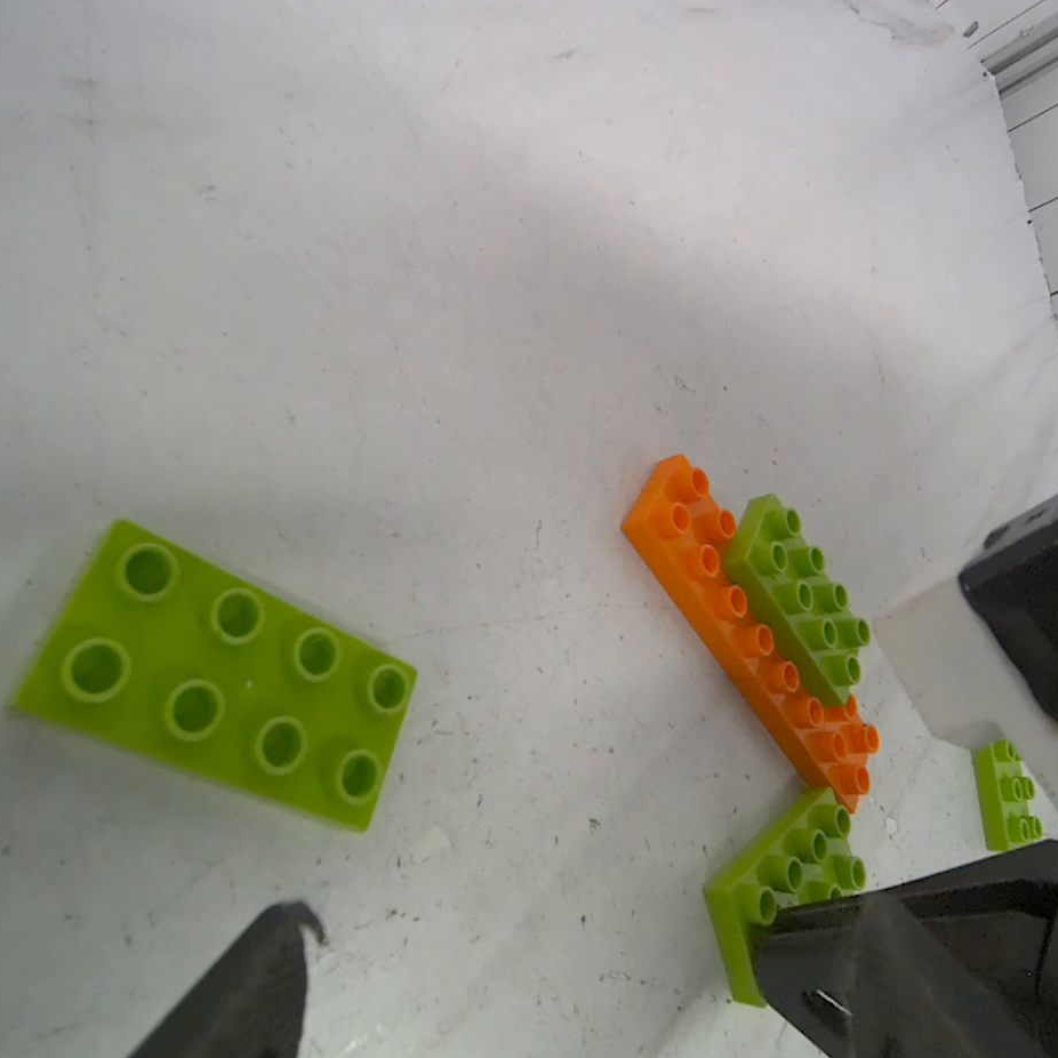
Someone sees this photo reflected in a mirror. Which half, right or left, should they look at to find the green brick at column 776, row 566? Left.
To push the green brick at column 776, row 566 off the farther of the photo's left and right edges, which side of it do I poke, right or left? Right.
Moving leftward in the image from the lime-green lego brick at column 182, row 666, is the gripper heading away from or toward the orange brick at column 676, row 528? Away from.
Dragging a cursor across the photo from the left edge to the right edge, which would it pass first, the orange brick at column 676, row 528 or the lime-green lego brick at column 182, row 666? The lime-green lego brick.
